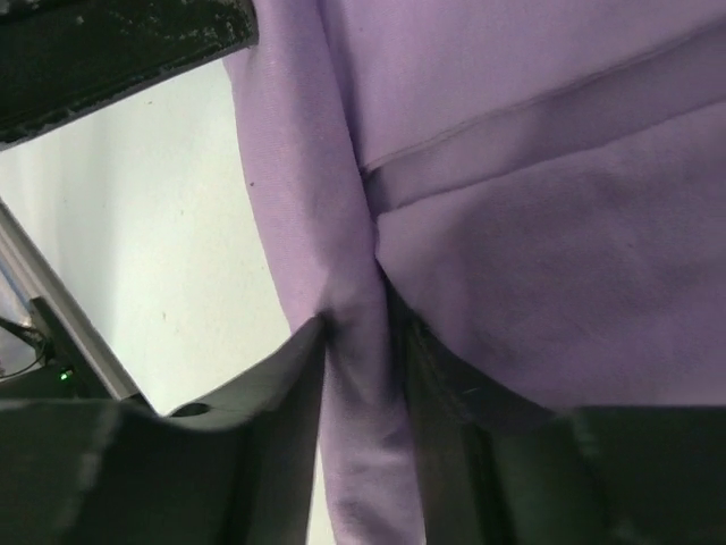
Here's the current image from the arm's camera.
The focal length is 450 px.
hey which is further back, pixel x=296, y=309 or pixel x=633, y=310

pixel x=296, y=309

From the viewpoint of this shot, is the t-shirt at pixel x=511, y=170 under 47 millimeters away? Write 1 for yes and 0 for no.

0

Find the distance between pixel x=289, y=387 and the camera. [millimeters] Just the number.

87

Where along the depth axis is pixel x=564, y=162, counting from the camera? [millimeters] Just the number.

106

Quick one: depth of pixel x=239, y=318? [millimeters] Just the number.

223

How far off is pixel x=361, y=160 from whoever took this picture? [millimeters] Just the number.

146

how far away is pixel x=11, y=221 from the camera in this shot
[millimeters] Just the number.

454

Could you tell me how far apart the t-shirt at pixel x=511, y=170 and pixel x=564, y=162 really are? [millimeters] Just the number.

14

